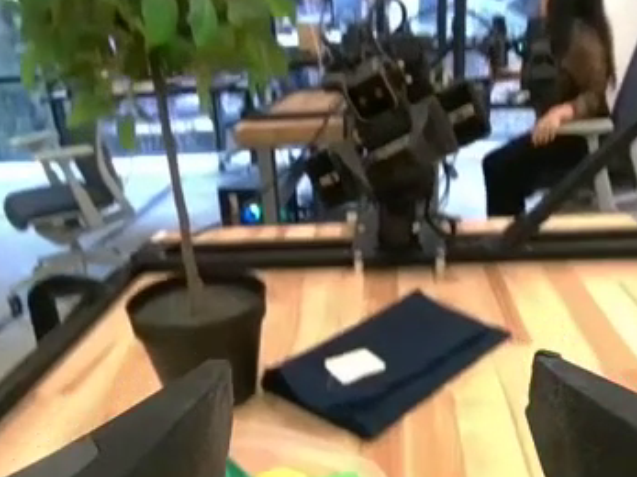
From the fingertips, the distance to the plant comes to 34.1 centimeters.
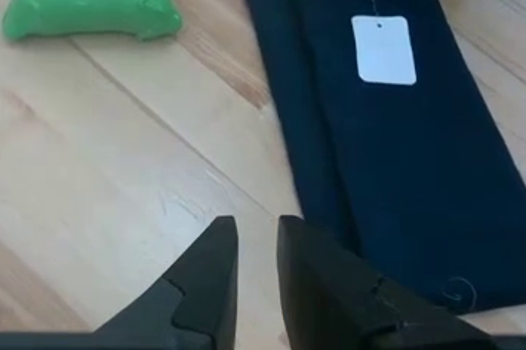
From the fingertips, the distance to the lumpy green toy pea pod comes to 18.5 centimeters.
